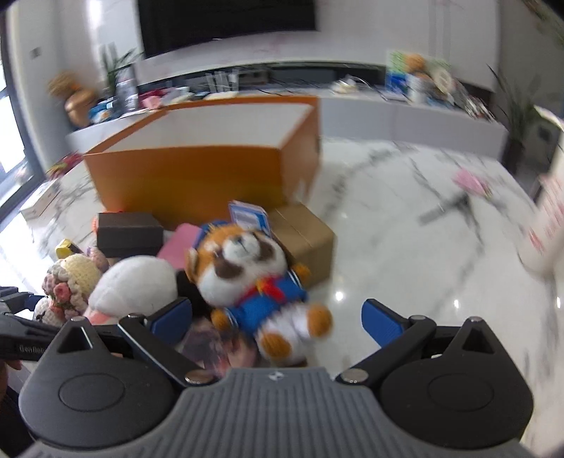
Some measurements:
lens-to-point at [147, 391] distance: 4.7 centimetres.
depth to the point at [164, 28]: 116.1 centimetres.
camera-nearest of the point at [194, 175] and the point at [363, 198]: The point at [194, 175].
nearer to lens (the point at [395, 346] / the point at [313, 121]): The point at [395, 346].
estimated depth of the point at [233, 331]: 18.3 centimetres.
